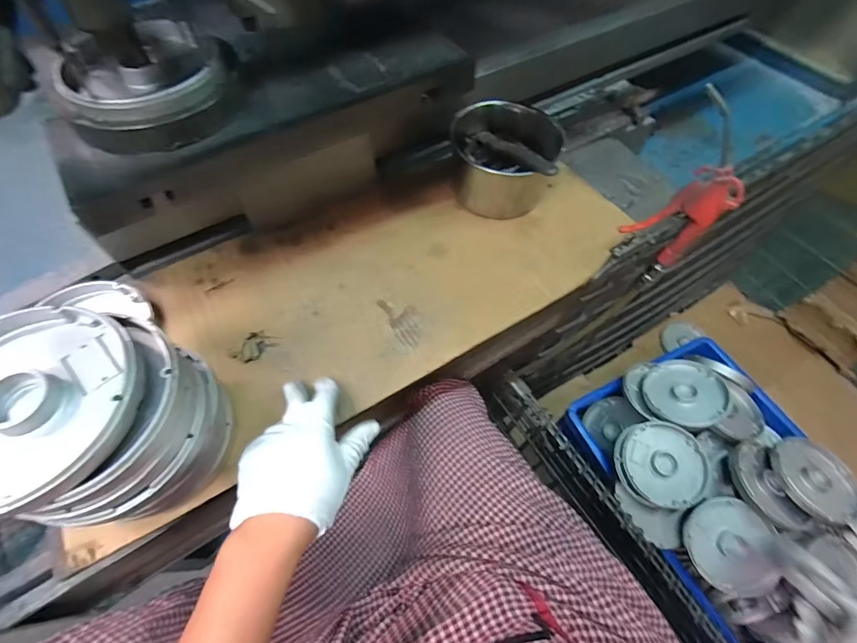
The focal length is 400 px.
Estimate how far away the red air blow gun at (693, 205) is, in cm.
49.2
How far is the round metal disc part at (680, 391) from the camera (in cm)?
77.0
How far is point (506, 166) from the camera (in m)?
0.50
